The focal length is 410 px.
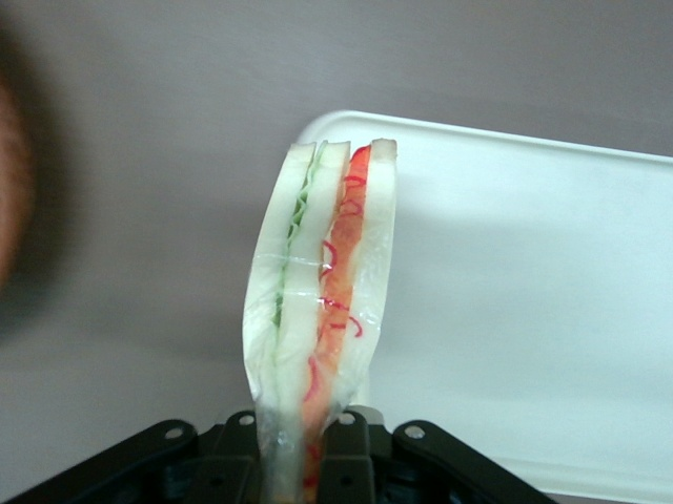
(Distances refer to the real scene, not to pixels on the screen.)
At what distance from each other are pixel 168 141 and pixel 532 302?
275mm

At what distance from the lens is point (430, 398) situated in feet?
1.034

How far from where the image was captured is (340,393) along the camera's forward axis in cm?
11.9

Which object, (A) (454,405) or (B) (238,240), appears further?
(A) (454,405)

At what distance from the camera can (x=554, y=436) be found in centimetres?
32.3

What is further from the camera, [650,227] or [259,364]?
[650,227]

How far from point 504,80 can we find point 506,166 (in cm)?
5.3

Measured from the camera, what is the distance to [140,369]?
31.3 centimetres

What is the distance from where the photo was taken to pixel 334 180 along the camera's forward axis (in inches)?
6.46

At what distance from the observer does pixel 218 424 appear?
117 mm

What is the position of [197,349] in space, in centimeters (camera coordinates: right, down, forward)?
(-10.7, 6.9, 30.8)

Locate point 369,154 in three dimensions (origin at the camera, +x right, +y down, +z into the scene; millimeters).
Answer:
(13, -43, 173)

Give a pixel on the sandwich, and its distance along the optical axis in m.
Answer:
(325, 284), 0.133 m

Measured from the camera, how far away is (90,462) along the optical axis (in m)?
0.099

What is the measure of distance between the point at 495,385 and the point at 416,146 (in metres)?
0.190

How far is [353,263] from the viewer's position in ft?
0.452

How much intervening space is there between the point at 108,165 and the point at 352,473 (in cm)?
26.5
